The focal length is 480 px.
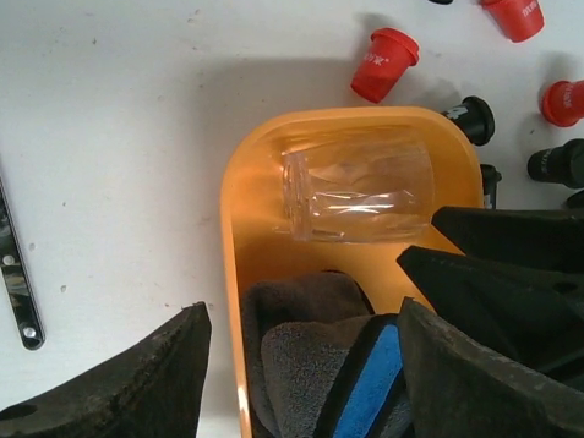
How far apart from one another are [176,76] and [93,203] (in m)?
0.097

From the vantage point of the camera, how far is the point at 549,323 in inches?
8.50

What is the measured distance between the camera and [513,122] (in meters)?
0.382

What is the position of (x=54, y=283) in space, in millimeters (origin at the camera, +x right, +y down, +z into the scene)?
(-148, 40, 291)

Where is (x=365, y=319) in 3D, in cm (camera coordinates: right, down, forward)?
(3.9, 5.4, 25.7)

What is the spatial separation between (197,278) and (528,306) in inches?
7.72

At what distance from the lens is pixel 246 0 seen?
31.7cm

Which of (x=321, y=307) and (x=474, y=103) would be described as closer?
(x=321, y=307)

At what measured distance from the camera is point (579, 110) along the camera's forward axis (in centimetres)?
36.7

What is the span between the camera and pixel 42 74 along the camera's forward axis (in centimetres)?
28.4

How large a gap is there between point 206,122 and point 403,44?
0.454 ft

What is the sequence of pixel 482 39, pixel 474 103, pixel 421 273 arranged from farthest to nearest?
pixel 482 39
pixel 474 103
pixel 421 273

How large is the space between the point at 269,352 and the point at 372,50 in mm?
208

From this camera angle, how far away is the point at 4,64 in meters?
0.277

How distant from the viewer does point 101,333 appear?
30.0cm

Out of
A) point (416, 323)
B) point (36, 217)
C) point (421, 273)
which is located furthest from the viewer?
point (36, 217)

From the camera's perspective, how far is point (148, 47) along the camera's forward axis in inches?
11.84

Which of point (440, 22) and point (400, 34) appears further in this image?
point (440, 22)

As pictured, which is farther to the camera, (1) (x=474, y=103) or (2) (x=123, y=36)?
(1) (x=474, y=103)

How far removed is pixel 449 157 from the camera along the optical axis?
1.032 ft

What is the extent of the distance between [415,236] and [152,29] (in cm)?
21.2

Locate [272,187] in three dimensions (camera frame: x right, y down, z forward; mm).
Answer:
(-13, -21, 324)

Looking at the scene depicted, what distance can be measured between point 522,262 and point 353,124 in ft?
0.410
